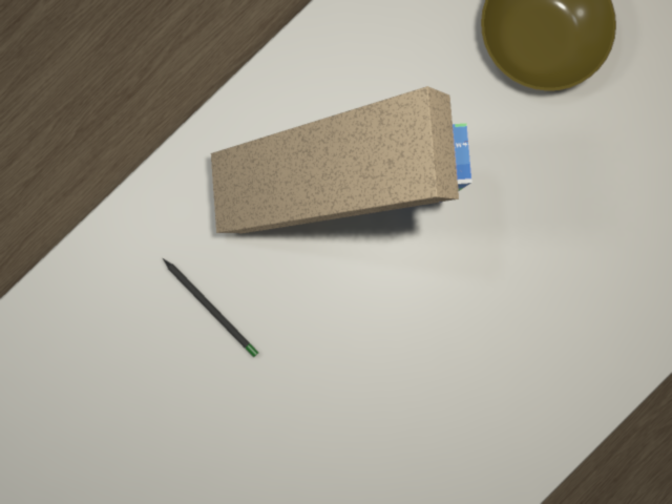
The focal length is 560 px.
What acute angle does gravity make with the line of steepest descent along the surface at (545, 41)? roughly 90°
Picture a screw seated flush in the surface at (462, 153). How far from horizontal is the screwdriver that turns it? roughly 90°
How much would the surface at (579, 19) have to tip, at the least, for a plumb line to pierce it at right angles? roughly 37°
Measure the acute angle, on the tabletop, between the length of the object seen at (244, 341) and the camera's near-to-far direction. roughly 40°
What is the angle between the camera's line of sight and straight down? roughly 2°
